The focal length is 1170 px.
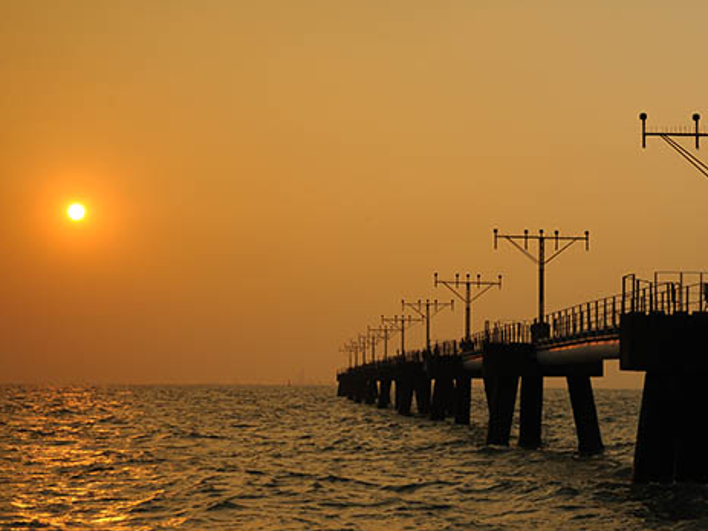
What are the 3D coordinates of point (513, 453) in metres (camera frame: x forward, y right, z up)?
(56.78, 7.77, -9.19)

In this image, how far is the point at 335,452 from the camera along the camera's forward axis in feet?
193

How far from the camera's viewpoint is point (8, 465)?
2009 inches

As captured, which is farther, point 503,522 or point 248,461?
point 248,461

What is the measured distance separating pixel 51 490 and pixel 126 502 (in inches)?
203

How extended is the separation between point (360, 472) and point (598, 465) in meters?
10.7

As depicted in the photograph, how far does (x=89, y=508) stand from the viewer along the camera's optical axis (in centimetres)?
3513

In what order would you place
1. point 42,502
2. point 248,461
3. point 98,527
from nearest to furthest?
1. point 98,527
2. point 42,502
3. point 248,461

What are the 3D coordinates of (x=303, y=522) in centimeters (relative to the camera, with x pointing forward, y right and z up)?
(3165, -137, -696)

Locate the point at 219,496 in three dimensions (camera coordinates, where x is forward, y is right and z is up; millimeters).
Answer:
(38101, -4370, -7507)

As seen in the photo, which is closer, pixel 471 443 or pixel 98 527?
pixel 98 527

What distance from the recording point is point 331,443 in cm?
6736

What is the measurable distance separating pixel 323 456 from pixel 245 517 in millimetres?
23271

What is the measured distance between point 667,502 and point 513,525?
588 cm

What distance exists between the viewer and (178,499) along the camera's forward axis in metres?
37.3

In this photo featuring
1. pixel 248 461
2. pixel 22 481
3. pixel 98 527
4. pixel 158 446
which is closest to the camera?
pixel 98 527

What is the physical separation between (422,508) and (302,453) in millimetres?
24569

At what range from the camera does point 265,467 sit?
162 ft

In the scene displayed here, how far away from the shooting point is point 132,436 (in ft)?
248

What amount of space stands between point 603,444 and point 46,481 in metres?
32.5

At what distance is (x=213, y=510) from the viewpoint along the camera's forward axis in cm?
3437

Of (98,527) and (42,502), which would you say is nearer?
(98,527)

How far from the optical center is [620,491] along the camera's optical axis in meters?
37.5
